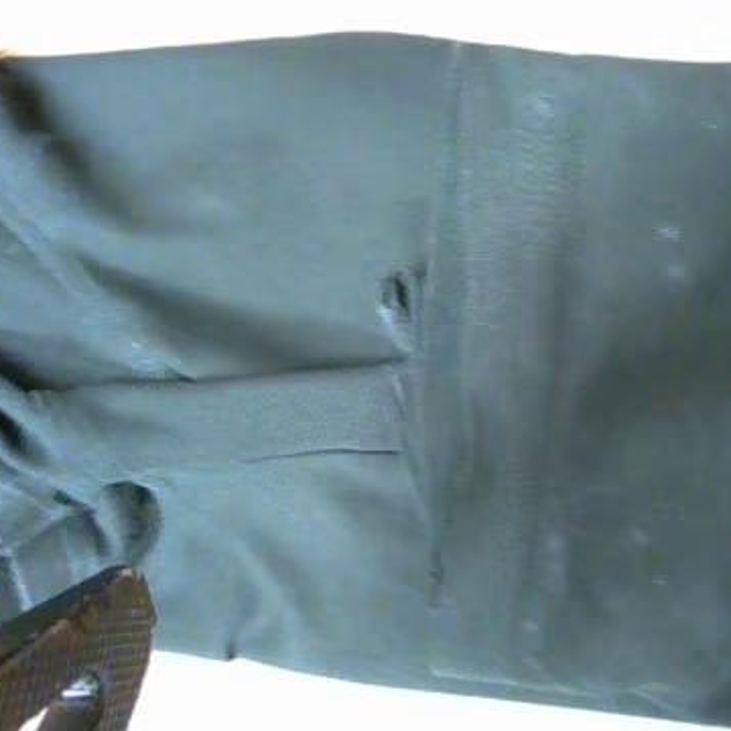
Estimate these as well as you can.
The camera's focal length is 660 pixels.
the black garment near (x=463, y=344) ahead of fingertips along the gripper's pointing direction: 9.4 centimetres
